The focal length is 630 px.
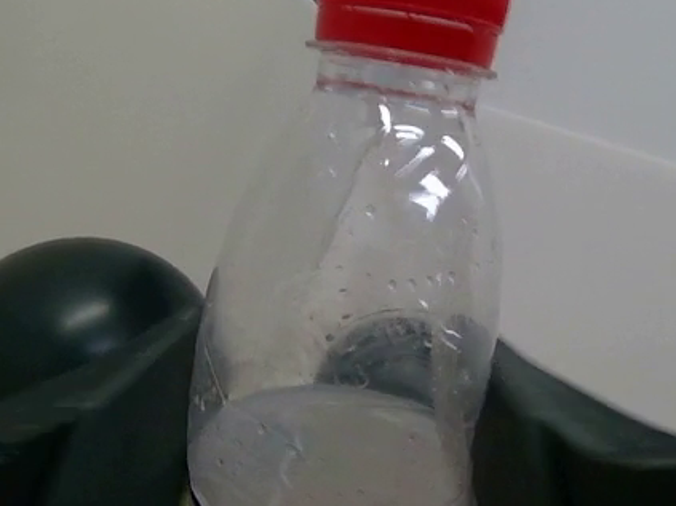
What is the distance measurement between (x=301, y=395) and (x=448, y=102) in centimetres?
5.5

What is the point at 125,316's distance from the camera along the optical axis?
0.142 m

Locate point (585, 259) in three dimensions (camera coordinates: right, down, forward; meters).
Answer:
(0.195, 0.005, 0.490)

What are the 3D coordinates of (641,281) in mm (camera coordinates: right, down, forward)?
(228, 22, 464)

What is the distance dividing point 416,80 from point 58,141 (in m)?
0.349

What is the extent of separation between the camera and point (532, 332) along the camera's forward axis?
0.504 metres

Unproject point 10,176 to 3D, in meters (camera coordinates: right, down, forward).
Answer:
(-0.198, -0.046, 0.382)

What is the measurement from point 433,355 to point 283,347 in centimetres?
2.5

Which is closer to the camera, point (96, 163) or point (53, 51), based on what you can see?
point (53, 51)

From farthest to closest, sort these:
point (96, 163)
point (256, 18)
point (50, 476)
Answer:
point (256, 18)
point (96, 163)
point (50, 476)

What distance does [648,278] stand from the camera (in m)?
0.461

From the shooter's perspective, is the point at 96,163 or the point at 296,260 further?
the point at 96,163

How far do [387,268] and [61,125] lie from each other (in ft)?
1.147

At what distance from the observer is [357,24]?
101 millimetres

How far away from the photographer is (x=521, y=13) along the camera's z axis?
56.1 centimetres

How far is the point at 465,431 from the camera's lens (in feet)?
0.375

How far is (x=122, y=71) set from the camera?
40.8cm

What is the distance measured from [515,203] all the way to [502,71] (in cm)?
12.5

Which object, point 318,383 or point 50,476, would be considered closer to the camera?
point 50,476

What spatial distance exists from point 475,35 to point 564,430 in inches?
2.46

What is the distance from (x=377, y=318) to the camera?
103 mm

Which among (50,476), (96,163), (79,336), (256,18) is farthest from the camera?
(256,18)

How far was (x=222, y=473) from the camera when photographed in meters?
0.112
